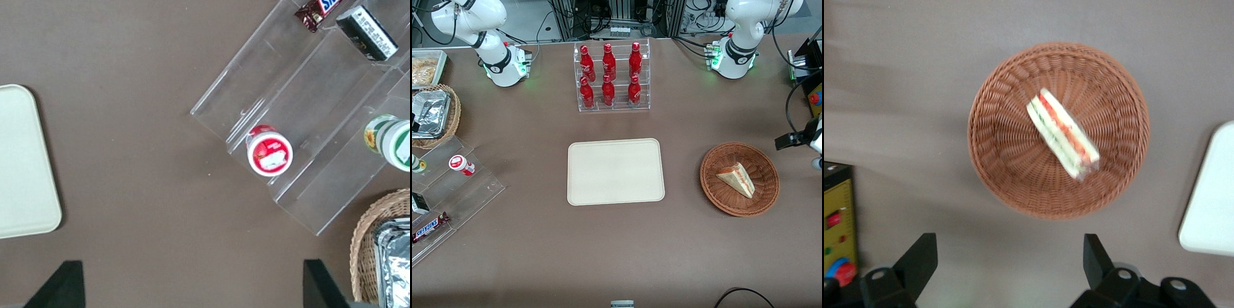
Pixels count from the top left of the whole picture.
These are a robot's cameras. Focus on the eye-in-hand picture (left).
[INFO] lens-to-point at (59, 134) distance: 62.4cm.
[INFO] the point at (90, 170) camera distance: 63.5cm.
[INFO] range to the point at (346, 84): 57.8cm.
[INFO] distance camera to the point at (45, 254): 68.0cm.
